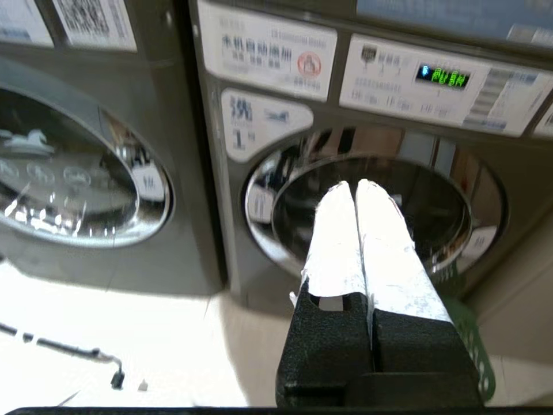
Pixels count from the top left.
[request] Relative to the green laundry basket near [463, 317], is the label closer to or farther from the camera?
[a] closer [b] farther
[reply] [a]
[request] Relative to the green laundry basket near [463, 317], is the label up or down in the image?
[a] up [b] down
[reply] [a]
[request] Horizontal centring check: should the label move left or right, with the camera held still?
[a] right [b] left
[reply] [b]
